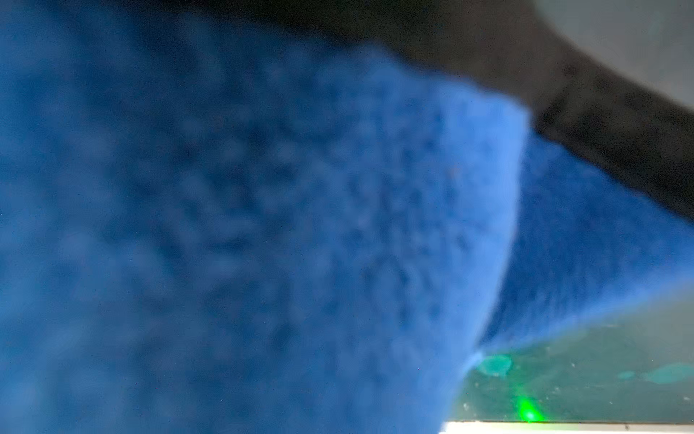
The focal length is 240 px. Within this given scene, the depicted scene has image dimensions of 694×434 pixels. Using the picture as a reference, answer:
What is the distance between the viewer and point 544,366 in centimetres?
12.1

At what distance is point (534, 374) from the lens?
125 millimetres

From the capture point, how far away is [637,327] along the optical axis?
0.101 metres

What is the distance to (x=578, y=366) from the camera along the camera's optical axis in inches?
4.72

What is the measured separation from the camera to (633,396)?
130mm

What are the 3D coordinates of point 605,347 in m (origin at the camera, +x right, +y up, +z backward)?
(0.116, -0.056, -0.110)

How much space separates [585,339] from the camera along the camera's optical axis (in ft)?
0.352

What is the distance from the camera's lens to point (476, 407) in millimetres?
149

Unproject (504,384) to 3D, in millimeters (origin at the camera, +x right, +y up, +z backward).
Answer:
(83, -86, -131)

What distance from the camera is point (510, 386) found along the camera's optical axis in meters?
0.132
